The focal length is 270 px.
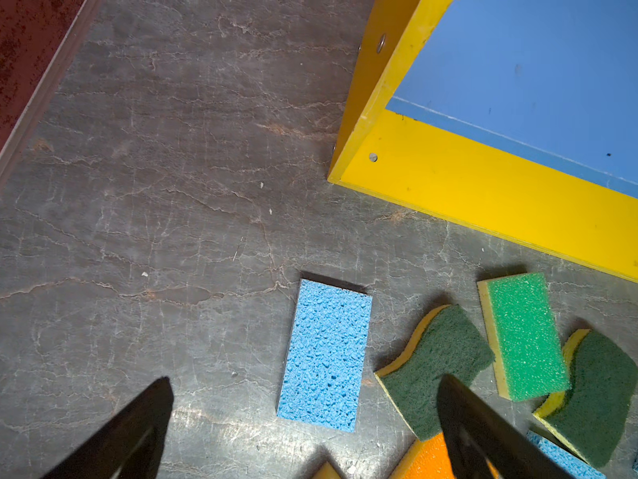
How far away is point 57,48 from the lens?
0.323m

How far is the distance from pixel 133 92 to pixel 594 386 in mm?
565

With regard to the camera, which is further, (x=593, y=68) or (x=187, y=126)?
(x=187, y=126)

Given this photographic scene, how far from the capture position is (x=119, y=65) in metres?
0.284

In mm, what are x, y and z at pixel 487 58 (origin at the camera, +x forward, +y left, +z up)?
(184, -111, 111)

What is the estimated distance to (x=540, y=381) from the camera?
0.290 metres

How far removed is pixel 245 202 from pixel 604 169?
28.3 centimetres

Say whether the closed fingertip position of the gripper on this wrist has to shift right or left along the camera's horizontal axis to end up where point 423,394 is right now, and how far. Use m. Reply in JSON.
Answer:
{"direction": "right", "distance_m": 0.106}

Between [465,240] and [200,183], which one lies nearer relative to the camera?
[200,183]

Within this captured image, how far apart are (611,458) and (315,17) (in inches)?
22.79

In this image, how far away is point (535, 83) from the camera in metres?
0.187

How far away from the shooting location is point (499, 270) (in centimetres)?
32.5

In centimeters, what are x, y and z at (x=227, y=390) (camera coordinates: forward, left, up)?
(25.6, 8.9, -13.5)

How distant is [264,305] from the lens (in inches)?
10.78

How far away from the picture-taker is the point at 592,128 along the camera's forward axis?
189mm

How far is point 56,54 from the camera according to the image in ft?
1.053

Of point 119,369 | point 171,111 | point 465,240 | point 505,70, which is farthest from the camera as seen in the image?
point 465,240

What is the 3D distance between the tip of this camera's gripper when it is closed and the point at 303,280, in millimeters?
178

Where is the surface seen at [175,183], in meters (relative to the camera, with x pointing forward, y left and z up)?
(0.276, 0.152, 0.056)

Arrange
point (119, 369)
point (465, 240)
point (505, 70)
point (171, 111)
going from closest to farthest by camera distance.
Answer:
point (505, 70) < point (119, 369) < point (171, 111) < point (465, 240)

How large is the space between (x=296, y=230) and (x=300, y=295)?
0.212 feet

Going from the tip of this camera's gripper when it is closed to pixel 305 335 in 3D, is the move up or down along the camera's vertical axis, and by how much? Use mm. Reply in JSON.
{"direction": "down", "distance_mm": 37}

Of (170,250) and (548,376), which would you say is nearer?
(170,250)

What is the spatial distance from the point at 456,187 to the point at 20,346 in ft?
1.514

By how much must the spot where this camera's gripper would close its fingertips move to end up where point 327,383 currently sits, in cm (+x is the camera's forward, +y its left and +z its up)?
(16.6, -1.4, -7.8)

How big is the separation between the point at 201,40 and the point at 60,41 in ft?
0.635

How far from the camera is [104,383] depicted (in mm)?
238
